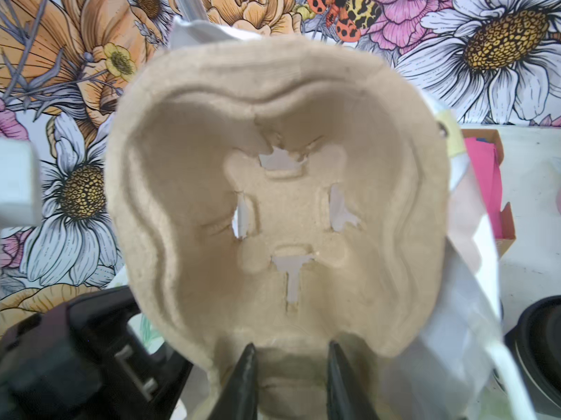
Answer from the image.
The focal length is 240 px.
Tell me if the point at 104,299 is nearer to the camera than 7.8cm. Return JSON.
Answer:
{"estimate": false}
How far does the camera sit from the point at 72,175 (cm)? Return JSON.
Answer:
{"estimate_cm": 46}
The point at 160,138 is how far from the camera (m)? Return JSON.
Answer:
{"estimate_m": 0.08}
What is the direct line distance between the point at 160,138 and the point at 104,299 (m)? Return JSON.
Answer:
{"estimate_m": 0.08}
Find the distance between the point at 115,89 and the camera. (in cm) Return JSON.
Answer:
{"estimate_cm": 50}
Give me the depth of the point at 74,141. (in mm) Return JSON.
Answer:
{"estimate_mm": 455}
